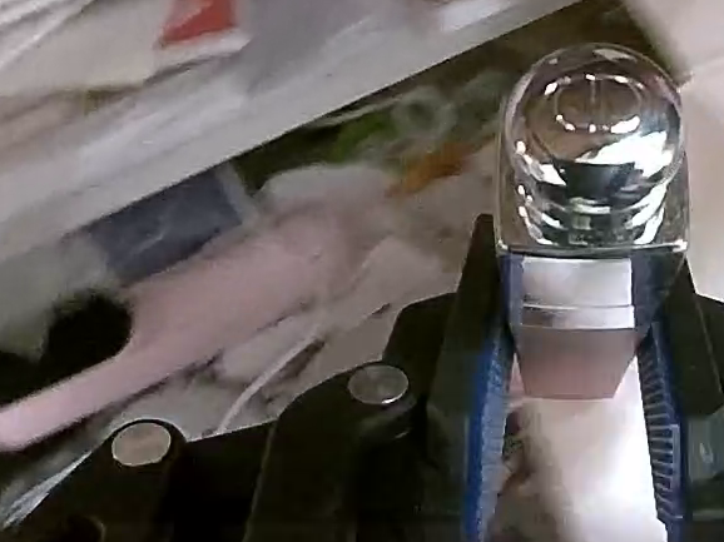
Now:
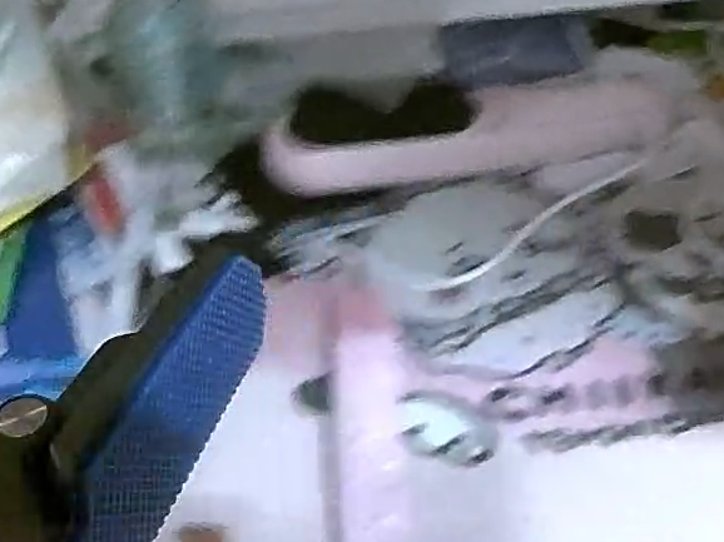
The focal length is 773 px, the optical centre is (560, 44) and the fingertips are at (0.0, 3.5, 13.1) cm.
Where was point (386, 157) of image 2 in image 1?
[64, 397]
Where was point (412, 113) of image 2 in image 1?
[66, 347]
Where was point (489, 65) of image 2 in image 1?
[147, 247]
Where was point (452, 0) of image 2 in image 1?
[67, 208]
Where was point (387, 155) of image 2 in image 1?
[64, 395]
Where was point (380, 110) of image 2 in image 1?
[31, 361]
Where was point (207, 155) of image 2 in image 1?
out of view
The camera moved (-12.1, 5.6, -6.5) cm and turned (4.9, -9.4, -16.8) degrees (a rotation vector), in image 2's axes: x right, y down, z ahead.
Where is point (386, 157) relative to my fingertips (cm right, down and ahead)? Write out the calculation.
Match in image 1: (64, 397)
Lens distortion: too large to triangulate
Depth by eye ≈ 32.4 cm
Right of the camera ≈ -7.5 cm
Down from the camera ≈ 4.9 cm
From the fingertips = (right, down, depth) - fingertips = (-7.5, 4.9, 32.4) - (0.0, 3.5, 13.1) = (-7.5, 1.4, 19.3) cm
Would the fingertips close on that exact spot? no
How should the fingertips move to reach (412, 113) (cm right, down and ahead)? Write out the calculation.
Match in image 1: (66, 347)
Lens distortion: too large to triangulate
Depth by eye ≈ 33.2 cm
Right of the camera = (x - centre x) * depth / focal length = (412 - 560) * 33.2 / 773 = -6.4 cm
Down from the camera = (y - centre y) * depth / focal length = (113 - 44) * 33.2 / 773 = 3.0 cm
From the fingertips = (right, down, depth) - fingertips = (-6.4, 3.0, 33.2) - (0.0, 3.5, 13.1) = (-6.4, -0.5, 20.1) cm
Would the fingertips close on that exact spot? no
